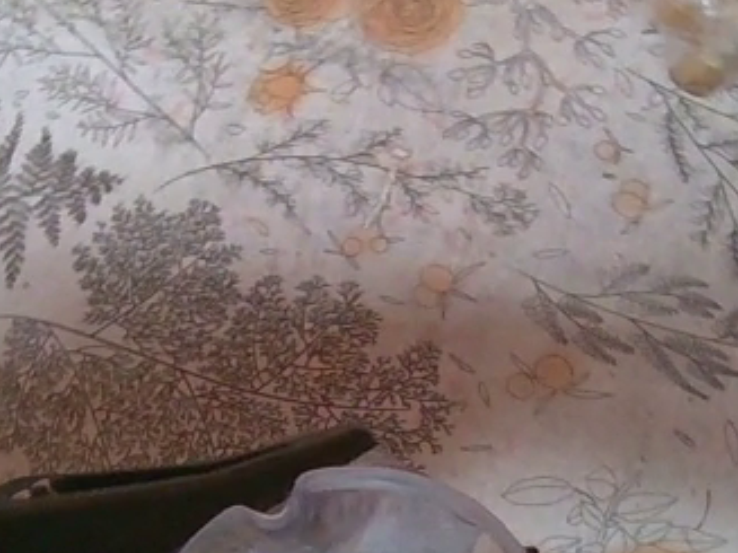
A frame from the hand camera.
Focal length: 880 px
How far back from the lens is pixel (260, 111)? Tell me briefly.
Pixel (260, 111) is at a depth of 0.315 m.
What's the camera's distance to pixel (626, 32)? Tell me briefly.
Pixel (626, 32) appears at a camera distance of 0.307 m.
Would pixel (321, 267) be more than 0.5 m from the camera in this shot? Return a boolean.
false
Find the real distance, not the image one, between pixel (95, 109) and pixel (599, 439). Tell me briefly.
Pixel (599, 439) lies at a distance from pixel (95, 109) of about 0.211 m.
What depth would a depth sensor at the camera report for pixel (599, 439)? Tell me briefly.
From the viewpoint of this photo, pixel (599, 439) is 0.262 m away.
Please tell me the depth of pixel (585, 199) as seen from the camera. Tell me briefly.
The z-distance from the camera to pixel (585, 199) is 0.288 m.
Next, the distance between pixel (107, 283) and pixel (626, 32). Tell me briefly.
Straight-line distance, pixel (107, 283) to pixel (626, 32): 0.198 m.
